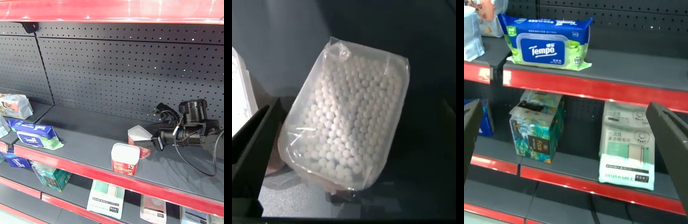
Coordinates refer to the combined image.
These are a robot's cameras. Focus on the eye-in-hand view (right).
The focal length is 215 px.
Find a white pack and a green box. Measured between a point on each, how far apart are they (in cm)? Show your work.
White pack: pixel (626, 150), depth ≈ 70.0 cm
Green box: pixel (536, 130), depth ≈ 64.4 cm
Difference across the image ≈ 29.8 cm
Depth difference = 70.0 - 64.4 = 5.6 cm
Distance = √(difference across the image² + depth difference²) = √(29.8² + 5.6²) = 30.3 cm
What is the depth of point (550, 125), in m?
0.63
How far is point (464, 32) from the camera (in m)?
0.45
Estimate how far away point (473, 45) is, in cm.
48.6
